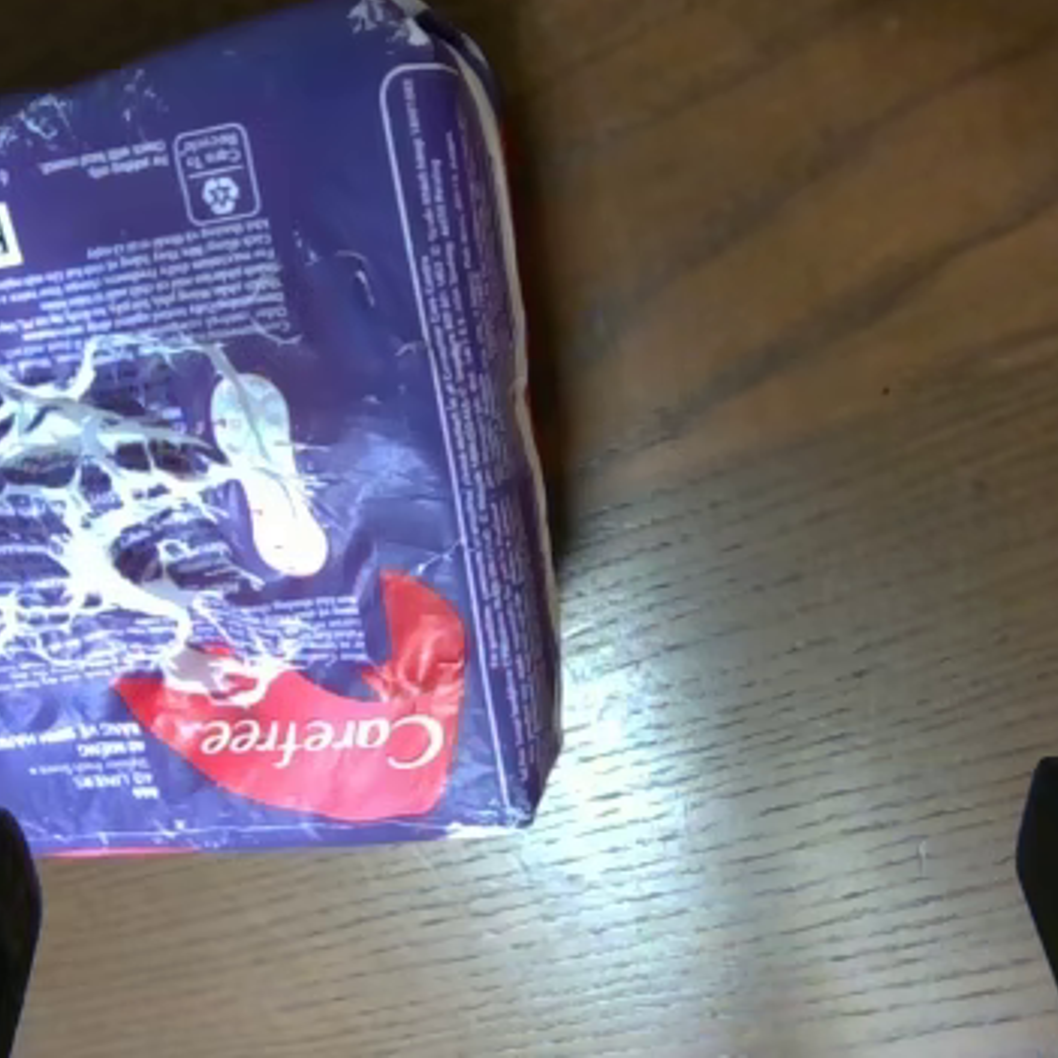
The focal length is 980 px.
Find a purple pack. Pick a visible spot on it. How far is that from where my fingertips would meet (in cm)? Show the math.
Where the fingertips would meet: at (495, 870), depth ≈ 9.5 cm
Purple pack: at (100, 318), depth ≈ 13.2 cm
Forward = object depth - fingertip depth = 13.2 - 9.5 = 3.7 cm
Right of the fingertips ≈ -5.3 cm
Down from the fingertips ≈ -6.1 cm
Straight-line distance = sqrt(forward^2 + right^2 + down^2) = sqrt(3.7^2 + (-5.3)^2 + (-6.1)^2) = 8.9 cm
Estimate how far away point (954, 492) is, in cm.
18.1
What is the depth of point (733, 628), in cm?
19.7
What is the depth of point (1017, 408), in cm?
17.4
